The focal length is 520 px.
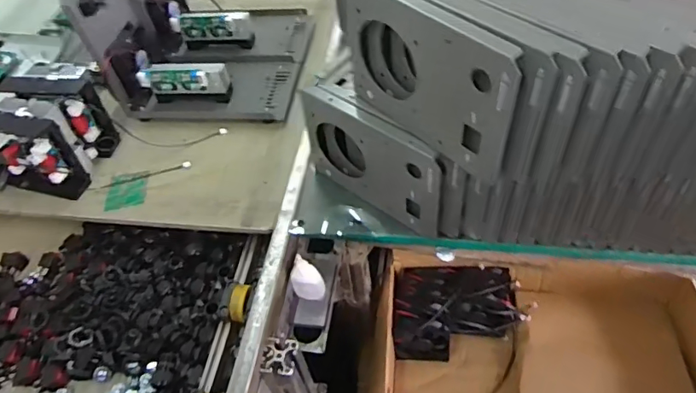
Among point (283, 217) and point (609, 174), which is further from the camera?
point (283, 217)

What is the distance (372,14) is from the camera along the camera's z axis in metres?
0.497

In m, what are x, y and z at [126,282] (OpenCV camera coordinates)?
(-0.309, 0.120, 0.720)

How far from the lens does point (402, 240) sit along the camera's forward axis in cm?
64.7

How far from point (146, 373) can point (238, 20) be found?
0.591 metres

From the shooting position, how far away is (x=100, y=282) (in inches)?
28.46

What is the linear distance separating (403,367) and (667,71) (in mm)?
626

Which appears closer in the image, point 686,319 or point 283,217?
point 283,217

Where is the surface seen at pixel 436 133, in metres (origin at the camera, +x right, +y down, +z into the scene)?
(0.090, -0.064, 0.526)

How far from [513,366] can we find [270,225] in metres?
0.463

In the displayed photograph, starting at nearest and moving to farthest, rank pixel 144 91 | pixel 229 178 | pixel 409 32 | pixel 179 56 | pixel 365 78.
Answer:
pixel 409 32, pixel 365 78, pixel 229 178, pixel 144 91, pixel 179 56

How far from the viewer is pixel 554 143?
46.4 cm

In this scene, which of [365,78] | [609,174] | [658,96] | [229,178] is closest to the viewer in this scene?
[658,96]

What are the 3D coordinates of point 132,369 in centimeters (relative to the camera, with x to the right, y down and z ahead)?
(-27.3, 21.9, 65.2)

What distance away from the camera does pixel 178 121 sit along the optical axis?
32.92 inches

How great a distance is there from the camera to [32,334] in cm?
67.5

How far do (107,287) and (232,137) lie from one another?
0.920 feet

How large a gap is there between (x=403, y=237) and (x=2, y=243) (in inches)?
23.55

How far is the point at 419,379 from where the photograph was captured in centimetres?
84.7

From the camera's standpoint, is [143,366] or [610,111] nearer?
[610,111]

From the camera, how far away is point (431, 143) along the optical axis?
53.7 cm

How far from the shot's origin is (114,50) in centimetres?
78.4

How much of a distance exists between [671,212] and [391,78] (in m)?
0.338
